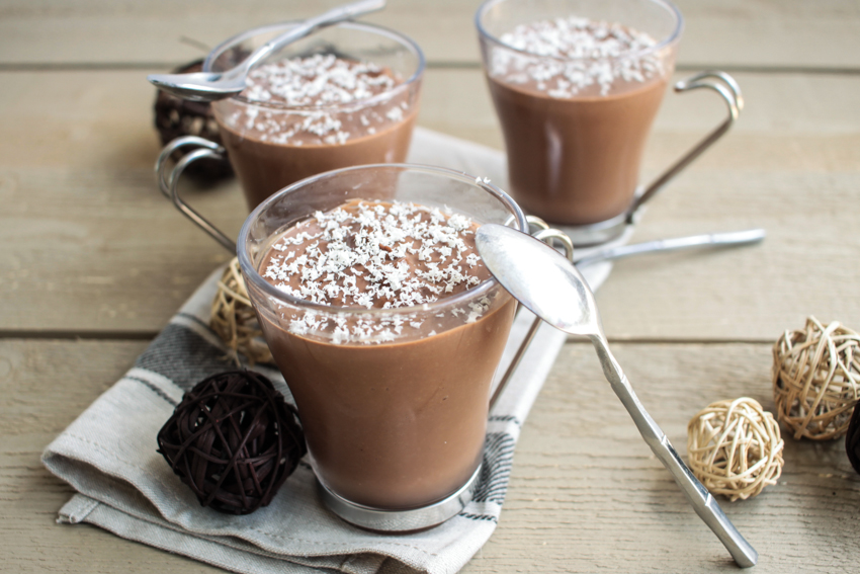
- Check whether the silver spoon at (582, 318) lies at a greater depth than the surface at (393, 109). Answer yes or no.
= no
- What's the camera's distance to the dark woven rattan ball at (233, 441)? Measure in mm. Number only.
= 373
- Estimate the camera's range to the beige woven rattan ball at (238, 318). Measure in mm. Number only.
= 447
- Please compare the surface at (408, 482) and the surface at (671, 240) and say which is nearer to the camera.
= surface at (408, 482)
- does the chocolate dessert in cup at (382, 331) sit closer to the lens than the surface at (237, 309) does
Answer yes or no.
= yes
